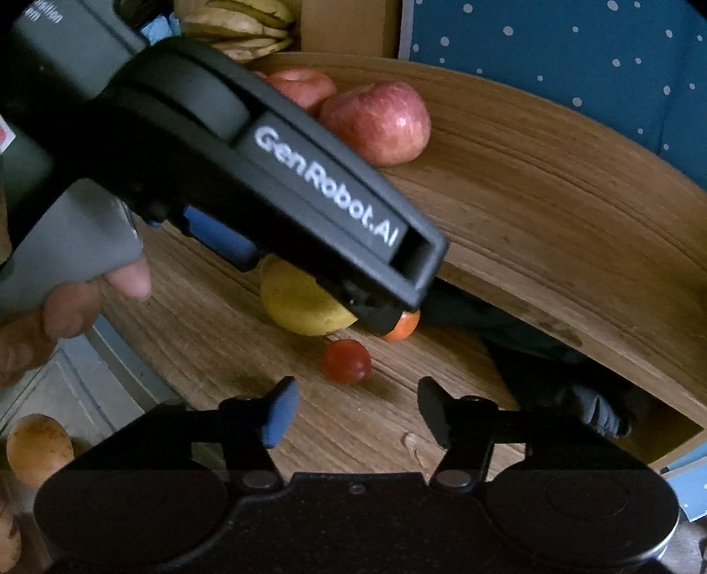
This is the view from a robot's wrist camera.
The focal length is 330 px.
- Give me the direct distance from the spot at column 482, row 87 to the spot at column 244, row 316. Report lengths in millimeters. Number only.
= 212
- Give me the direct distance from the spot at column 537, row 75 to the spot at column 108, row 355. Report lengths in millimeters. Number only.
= 325
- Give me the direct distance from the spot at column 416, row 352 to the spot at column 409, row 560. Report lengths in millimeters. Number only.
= 154
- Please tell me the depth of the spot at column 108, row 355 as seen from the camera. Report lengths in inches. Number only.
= 6
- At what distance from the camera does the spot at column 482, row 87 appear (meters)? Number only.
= 0.17
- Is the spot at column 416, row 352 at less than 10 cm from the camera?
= nope
